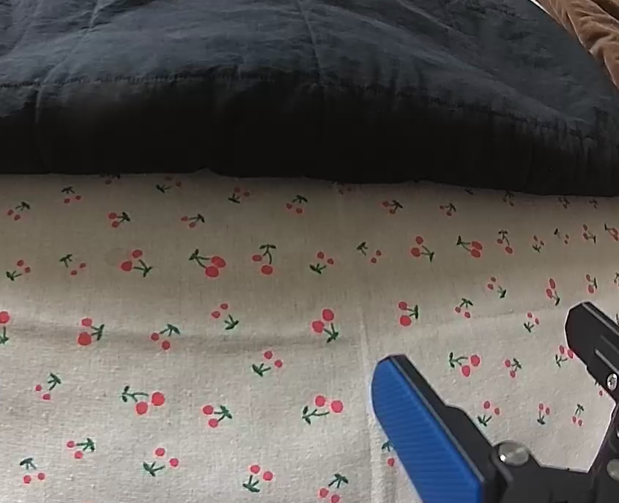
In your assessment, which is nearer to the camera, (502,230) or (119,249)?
(119,249)

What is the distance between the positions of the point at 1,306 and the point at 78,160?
8.5cm

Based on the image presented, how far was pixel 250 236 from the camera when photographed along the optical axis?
212 mm

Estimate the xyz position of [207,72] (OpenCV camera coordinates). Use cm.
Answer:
(-4.6, -8.7, 20.3)

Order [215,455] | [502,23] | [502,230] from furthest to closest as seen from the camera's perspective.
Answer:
[502,23] > [502,230] > [215,455]

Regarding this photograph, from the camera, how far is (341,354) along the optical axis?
0.622 feet

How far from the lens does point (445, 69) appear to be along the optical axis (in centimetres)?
25.1

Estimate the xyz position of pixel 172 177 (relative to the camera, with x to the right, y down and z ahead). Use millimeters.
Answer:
(-69, -38, 222)

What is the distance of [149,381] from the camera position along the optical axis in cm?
16.5

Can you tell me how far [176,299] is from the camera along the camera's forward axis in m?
0.187

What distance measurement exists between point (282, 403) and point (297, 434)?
14mm

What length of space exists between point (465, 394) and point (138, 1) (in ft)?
0.994

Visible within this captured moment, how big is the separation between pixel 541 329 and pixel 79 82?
0.873 feet

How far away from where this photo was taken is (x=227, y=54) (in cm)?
21.0

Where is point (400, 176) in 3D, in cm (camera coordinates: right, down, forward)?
(5.2, -4.1, 24.6)

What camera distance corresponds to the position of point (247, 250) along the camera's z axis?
0.208m

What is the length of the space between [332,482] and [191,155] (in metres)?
0.164

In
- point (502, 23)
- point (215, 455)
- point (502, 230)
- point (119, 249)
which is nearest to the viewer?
point (215, 455)

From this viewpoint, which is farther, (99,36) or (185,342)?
(99,36)

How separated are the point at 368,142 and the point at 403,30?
115 mm

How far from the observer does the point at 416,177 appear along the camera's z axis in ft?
0.817

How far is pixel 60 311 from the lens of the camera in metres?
0.170

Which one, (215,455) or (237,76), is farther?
(237,76)
